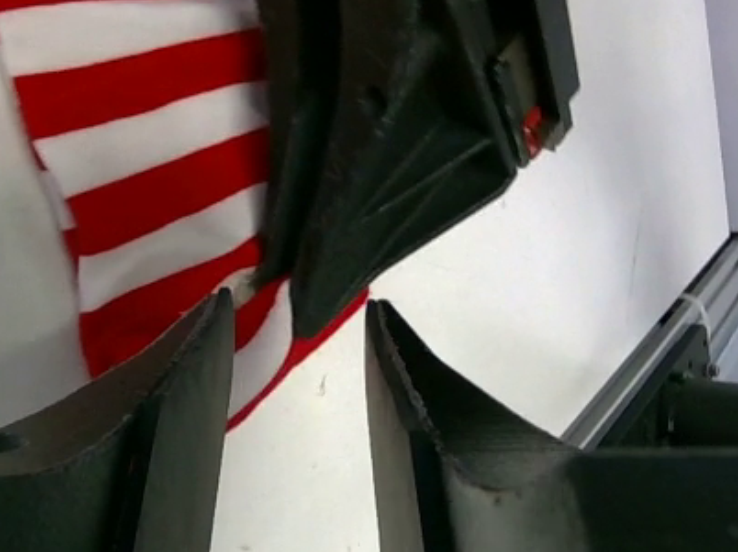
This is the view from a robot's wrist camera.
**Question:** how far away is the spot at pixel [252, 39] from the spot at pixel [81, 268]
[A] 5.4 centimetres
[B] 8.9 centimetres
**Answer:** B

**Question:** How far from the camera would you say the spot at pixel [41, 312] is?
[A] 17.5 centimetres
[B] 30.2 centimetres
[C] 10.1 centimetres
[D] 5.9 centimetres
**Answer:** A

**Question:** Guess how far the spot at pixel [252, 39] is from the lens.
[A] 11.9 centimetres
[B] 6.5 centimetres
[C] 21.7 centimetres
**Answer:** C

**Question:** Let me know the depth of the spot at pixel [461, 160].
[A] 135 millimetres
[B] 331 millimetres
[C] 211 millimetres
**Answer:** C

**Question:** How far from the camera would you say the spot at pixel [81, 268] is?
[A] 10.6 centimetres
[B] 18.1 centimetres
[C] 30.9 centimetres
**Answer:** B

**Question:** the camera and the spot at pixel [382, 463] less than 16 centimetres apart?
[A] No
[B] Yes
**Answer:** B

